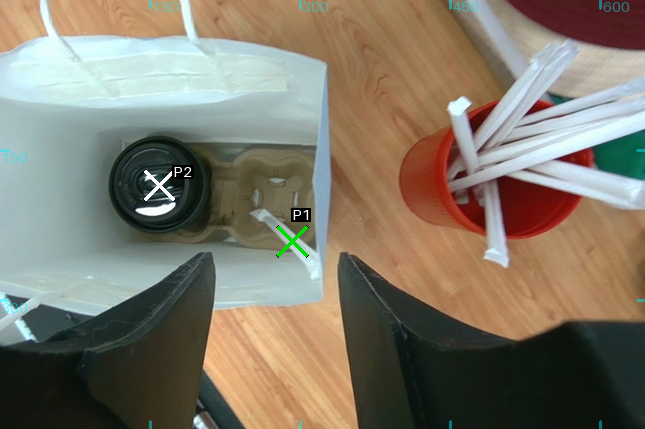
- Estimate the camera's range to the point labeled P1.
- 0.379 m.
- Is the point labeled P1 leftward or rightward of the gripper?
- Right.
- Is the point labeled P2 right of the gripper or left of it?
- Left.
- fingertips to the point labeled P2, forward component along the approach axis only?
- 0.158 m.
